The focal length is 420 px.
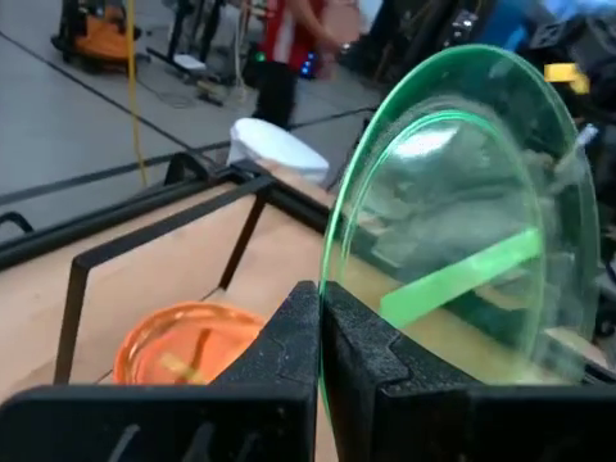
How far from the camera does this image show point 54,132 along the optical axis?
2310 millimetres

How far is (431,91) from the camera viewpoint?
0.508ft

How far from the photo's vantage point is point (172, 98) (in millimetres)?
3576

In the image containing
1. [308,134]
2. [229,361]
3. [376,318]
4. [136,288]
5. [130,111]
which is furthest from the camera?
[308,134]

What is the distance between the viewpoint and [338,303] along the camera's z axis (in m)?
0.091

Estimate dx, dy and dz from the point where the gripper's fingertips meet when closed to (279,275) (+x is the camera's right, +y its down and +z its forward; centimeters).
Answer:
(-4.3, 4.0, 45.6)

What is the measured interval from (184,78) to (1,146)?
88.25 inches

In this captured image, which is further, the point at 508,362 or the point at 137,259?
the point at 137,259

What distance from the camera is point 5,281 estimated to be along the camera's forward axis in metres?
0.374

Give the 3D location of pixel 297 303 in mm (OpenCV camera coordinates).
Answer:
(-3, 16, 91)

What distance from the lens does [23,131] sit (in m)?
2.192

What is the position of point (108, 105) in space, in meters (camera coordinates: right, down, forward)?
(-1.436, -0.899, 2.894)

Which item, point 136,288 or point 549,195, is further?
point 136,288

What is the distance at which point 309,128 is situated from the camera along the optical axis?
427.7 cm

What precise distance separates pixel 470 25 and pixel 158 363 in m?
0.848

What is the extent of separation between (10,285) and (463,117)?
0.412m

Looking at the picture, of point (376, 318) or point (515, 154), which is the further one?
point (515, 154)

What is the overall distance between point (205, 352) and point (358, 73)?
18.378 feet

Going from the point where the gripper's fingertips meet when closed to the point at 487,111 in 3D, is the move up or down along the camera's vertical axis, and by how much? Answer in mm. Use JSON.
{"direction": "up", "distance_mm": 68}

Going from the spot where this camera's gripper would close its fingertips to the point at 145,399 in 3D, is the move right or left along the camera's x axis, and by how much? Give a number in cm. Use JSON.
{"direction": "left", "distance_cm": 1.6}

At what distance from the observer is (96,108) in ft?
9.145

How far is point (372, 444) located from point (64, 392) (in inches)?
1.82

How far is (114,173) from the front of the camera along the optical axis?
7.291ft

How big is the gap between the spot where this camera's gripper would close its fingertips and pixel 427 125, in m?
0.088

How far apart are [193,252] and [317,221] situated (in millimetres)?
253

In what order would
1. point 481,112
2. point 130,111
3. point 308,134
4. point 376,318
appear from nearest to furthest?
point 376,318
point 481,112
point 130,111
point 308,134

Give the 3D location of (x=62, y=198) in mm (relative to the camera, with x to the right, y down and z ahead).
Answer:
(-1156, -154, 1873)
